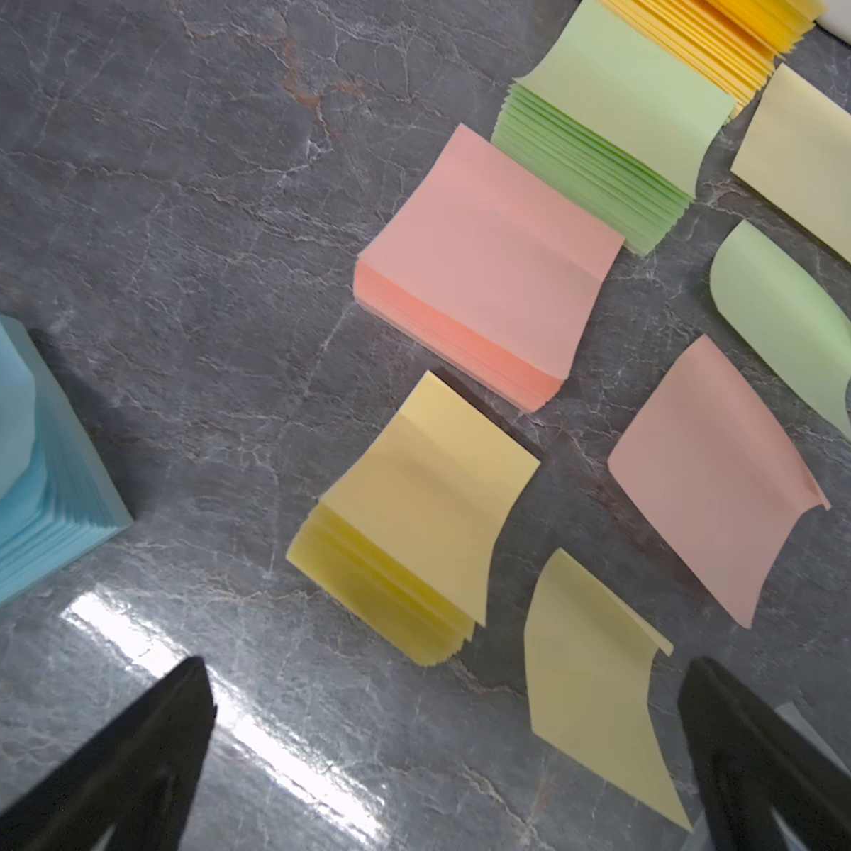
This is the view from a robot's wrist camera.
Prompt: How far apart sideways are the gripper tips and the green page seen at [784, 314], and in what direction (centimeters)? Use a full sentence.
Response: To be in line with the green page seen at [784, 314], the fingertips should slide 14.1 cm to the right.

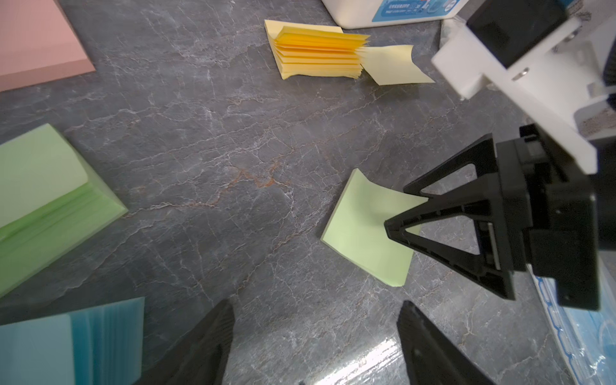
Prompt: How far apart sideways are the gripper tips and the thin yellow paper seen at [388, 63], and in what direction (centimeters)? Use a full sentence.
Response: To be in line with the thin yellow paper seen at [388, 63], the fingertips should slide 10.3 cm to the right.

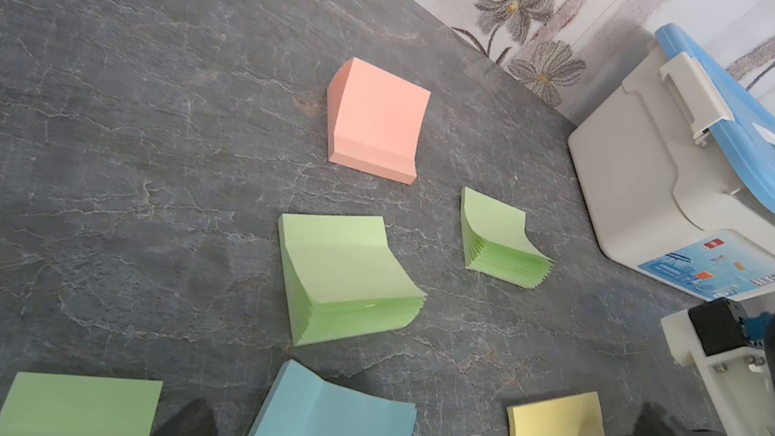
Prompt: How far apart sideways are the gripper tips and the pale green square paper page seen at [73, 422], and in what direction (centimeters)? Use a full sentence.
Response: To be in line with the pale green square paper page seen at [73, 422], the fingertips should slide 13.3 cm to the left.

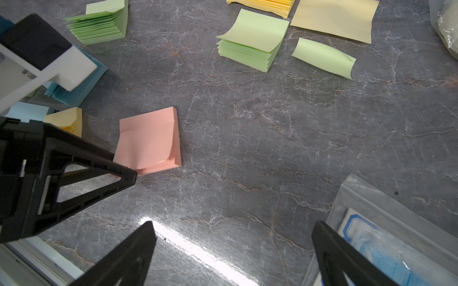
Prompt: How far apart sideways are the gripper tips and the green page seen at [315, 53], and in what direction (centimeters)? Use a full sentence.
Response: To be in line with the green page seen at [315, 53], the fingertips should slide 10.9 cm to the right.

